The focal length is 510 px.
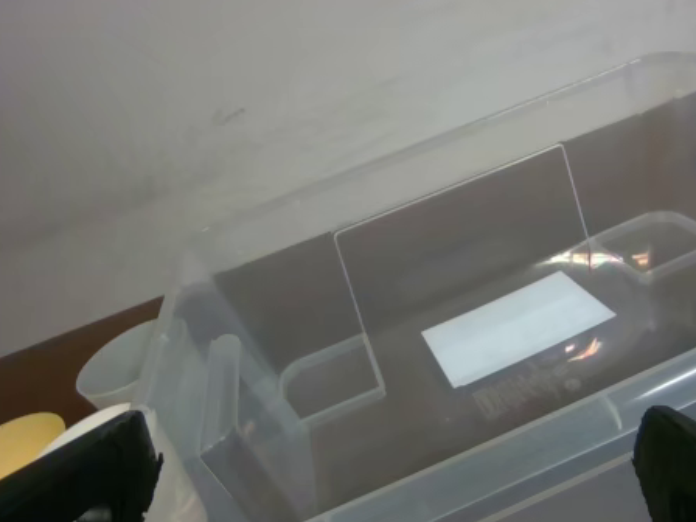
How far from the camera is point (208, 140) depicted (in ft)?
1.88

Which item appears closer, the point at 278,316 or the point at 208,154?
the point at 278,316

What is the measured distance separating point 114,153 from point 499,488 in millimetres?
549

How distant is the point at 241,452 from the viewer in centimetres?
23.7

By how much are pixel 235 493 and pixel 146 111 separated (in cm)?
44.3

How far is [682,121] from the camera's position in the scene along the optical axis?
1.176 feet

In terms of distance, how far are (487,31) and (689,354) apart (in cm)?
49.9

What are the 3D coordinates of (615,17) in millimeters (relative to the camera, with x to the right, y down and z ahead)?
(316, -288, 560)

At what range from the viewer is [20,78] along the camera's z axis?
1.737 feet

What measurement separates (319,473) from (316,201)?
182 mm

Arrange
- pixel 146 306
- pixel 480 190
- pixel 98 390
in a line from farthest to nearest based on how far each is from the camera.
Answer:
1. pixel 146 306
2. pixel 480 190
3. pixel 98 390

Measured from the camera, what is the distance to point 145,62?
532 millimetres

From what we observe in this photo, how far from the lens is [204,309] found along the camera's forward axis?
0.32 m

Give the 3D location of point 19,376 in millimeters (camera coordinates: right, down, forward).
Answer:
(-365, 129, 602)

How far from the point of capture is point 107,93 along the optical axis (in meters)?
0.54

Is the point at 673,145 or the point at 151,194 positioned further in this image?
the point at 151,194

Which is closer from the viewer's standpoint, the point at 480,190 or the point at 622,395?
the point at 622,395

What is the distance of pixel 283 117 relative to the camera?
0.57 m

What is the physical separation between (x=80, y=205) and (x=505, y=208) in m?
0.47

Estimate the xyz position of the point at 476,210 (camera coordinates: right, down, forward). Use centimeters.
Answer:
(10.0, -3.9, 38.5)

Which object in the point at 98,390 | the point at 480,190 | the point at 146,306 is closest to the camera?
the point at 98,390

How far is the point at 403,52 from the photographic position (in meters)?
0.55

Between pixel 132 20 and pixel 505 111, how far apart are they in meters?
0.38
